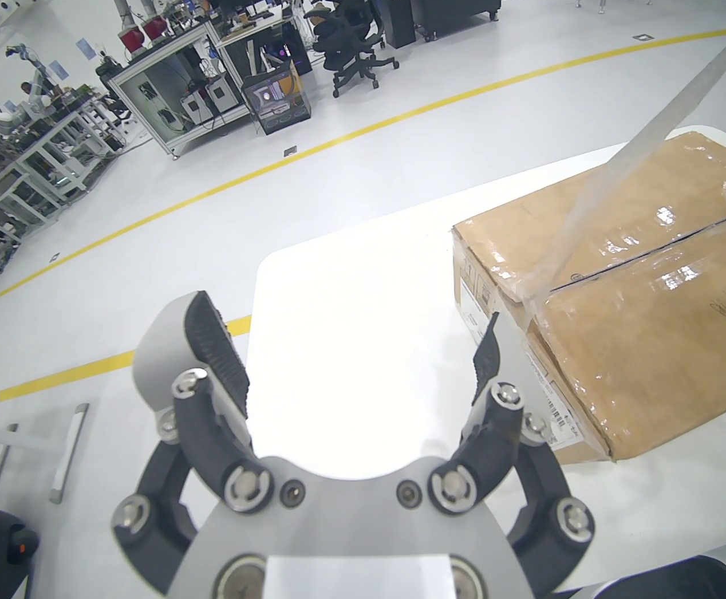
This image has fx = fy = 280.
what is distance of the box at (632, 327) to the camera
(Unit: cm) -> about 20.2 centimeters
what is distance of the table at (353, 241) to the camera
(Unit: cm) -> about 57.4 centimeters
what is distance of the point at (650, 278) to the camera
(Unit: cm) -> about 21.5 centimeters
